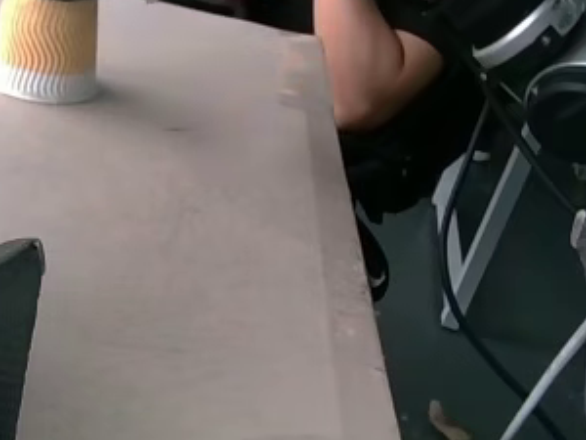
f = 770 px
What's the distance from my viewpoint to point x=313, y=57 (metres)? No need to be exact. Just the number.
0.75
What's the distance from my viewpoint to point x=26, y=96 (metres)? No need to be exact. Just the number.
0.46
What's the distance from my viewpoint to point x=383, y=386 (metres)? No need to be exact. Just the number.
0.31
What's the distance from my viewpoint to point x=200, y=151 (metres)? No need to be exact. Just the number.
0.46
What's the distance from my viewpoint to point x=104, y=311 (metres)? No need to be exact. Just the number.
0.31
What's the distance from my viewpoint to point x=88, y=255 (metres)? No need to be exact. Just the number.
0.34
